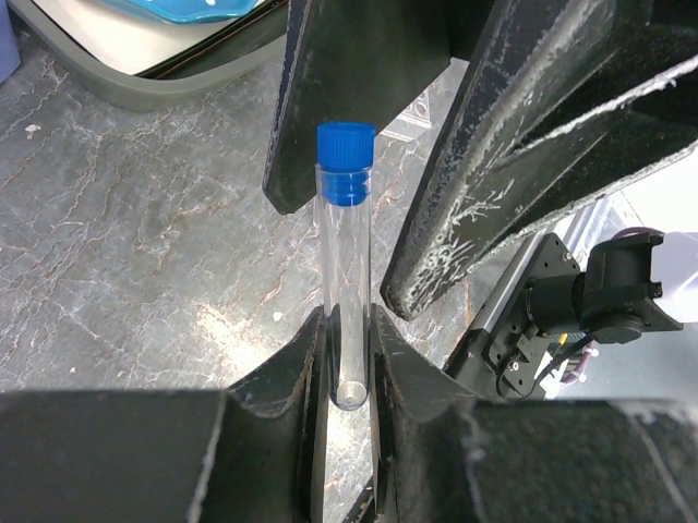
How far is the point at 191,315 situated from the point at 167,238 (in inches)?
2.25

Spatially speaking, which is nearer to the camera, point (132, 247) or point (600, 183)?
point (600, 183)

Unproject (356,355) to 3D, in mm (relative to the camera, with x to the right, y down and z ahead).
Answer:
(0, 25, 116)

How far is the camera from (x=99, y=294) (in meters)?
0.273

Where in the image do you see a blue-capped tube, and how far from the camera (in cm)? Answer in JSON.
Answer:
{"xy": [347, 274], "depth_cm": 10.4}

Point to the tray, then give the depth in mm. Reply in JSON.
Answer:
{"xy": [132, 86], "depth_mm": 246}

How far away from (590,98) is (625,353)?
23.77 inches

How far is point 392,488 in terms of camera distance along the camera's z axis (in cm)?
7.1

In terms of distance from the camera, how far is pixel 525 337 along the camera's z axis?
44.9cm

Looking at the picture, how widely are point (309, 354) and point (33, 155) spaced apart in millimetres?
273

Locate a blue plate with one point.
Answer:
[197,8]

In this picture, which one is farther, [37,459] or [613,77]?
[613,77]

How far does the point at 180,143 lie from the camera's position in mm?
318

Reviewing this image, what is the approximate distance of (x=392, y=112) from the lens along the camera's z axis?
0.441 ft

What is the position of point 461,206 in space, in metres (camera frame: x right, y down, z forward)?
(0.020, -0.010, 0.079)

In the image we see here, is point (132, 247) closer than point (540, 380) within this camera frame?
Yes

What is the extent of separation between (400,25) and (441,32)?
0.066ft

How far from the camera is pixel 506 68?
67mm

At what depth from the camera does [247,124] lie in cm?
34.9

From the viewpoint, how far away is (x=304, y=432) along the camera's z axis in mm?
70
